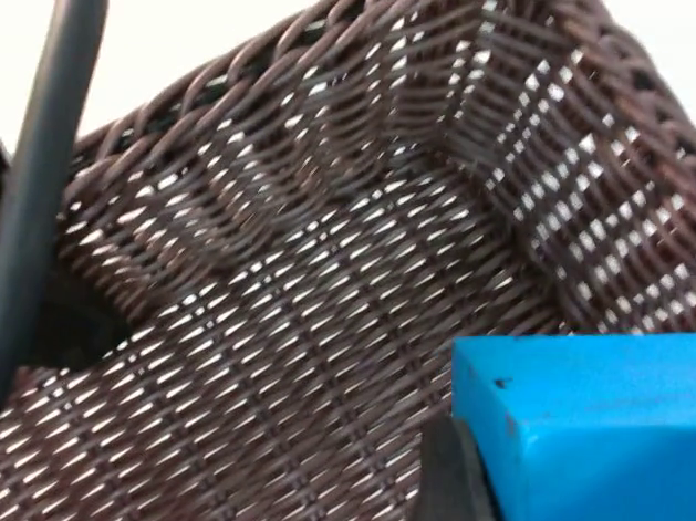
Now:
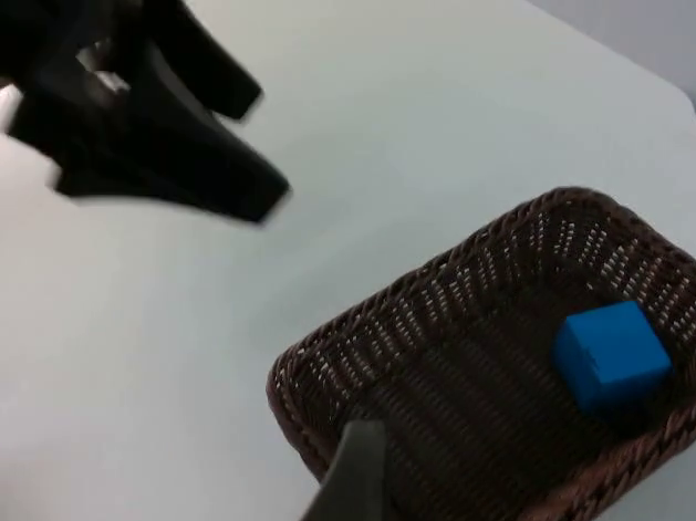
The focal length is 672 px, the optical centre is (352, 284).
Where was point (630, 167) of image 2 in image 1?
out of view
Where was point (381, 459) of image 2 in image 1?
on the gripper
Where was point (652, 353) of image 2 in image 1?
out of view
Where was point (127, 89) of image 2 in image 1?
moved
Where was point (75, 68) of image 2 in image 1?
moved
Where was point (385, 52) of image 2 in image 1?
out of view
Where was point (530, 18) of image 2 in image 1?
out of view
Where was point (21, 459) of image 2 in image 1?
out of view
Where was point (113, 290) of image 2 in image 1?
out of view
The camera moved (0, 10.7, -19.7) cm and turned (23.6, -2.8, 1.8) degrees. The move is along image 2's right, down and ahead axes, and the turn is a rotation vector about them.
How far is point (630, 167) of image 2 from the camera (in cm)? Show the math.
Match in image 1: out of view, so can't triangulate
Estimated depth ≈ 61.1 cm
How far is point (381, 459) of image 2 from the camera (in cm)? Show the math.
Match in image 1: it moves with the camera, so can't triangulate
Estimated depth ≈ 9.9 cm
